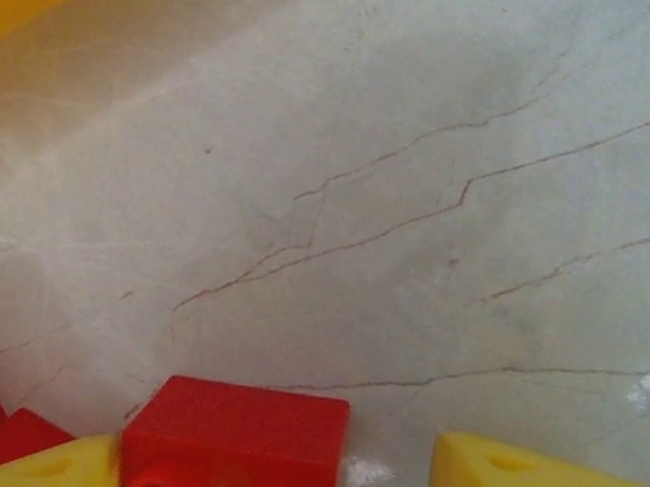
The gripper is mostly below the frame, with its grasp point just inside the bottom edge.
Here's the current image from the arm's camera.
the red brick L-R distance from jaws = left 7 mm
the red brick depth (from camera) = 84 mm
